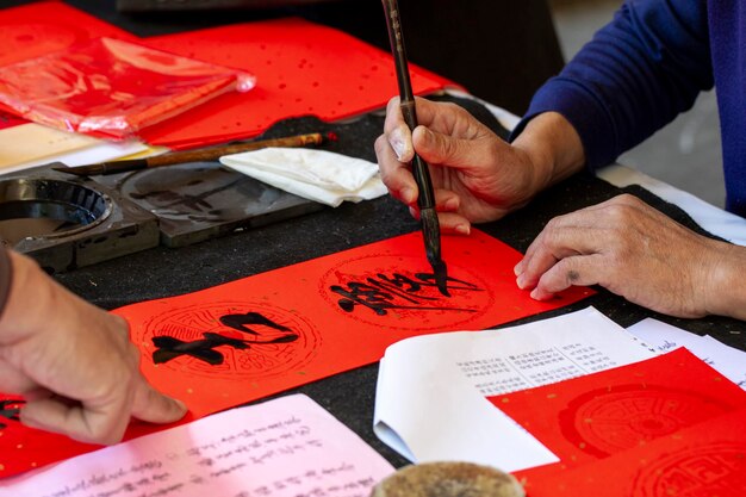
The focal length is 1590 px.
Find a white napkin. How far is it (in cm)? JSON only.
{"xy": [311, 173], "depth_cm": 134.6}
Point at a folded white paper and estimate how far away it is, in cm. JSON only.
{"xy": [480, 370], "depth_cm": 108.8}
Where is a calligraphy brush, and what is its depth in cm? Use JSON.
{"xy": [188, 156], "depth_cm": 135.3}
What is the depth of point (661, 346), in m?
1.136
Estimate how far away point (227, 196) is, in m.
1.317
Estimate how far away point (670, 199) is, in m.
1.355
